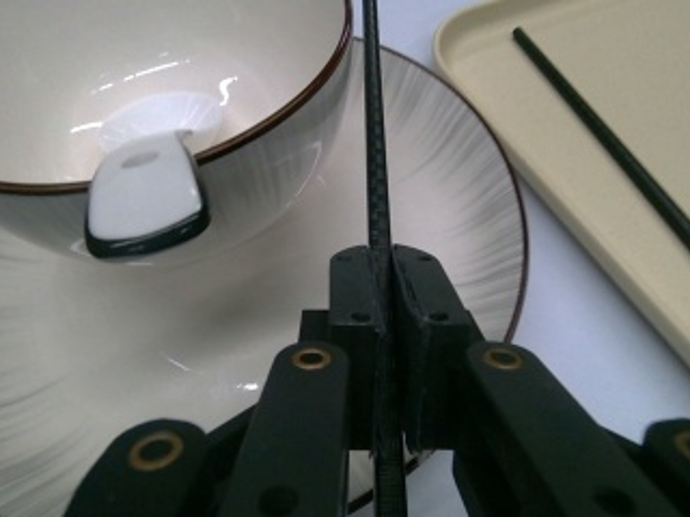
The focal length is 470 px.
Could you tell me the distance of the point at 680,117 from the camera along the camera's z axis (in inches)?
7.57

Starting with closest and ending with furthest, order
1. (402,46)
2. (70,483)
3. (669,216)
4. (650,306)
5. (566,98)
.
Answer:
1. (70,483)
2. (650,306)
3. (669,216)
4. (566,98)
5. (402,46)

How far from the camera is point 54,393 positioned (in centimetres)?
13.4

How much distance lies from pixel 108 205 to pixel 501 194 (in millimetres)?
111

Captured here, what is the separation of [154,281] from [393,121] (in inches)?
4.10

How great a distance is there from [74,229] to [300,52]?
0.090 metres

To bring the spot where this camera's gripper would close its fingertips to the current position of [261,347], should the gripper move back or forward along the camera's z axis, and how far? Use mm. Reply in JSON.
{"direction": "forward", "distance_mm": 28}

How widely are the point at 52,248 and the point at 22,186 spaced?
27 millimetres

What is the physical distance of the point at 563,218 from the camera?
164 millimetres

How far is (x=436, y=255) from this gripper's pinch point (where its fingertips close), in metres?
0.048

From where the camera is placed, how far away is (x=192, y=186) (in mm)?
68

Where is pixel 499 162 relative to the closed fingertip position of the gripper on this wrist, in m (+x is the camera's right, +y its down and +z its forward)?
(0.041, -0.037, 0.032)

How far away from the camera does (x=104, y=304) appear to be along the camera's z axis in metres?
0.151

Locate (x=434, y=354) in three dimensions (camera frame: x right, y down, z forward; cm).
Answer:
(1.4, 1.5, 7.5)

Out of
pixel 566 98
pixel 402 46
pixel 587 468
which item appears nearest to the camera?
pixel 587 468

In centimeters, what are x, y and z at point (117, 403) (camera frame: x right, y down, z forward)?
(-6.7, 4.3, 13.4)

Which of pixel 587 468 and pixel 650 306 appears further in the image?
pixel 650 306

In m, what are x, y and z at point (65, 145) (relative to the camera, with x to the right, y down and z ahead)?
(-0.088, -0.036, 0.144)

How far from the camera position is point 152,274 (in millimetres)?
156

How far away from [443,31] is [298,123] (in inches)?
5.40

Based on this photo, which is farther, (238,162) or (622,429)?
(622,429)

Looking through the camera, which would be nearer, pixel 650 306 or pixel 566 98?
pixel 650 306

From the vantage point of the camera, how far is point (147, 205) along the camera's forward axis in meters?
0.066

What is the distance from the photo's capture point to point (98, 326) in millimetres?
147

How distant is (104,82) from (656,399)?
19.9cm

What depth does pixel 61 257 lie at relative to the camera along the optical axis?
15.9 centimetres

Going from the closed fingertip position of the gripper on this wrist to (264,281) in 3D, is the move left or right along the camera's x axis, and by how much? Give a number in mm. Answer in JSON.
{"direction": "left", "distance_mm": 33}
